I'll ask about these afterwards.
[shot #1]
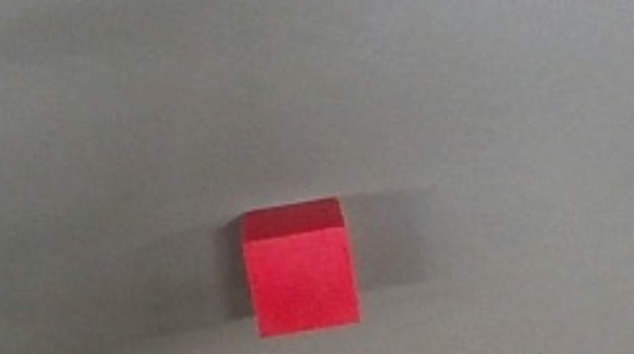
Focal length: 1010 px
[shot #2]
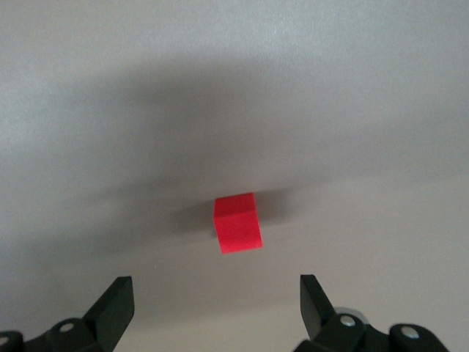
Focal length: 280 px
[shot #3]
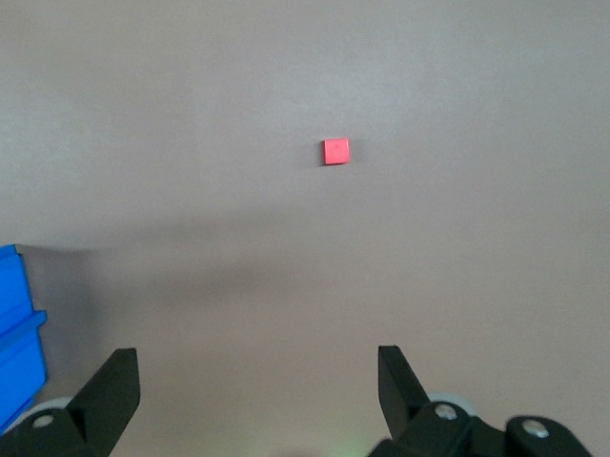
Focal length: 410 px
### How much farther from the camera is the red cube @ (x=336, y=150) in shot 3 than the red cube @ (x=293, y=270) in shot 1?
0.258 m

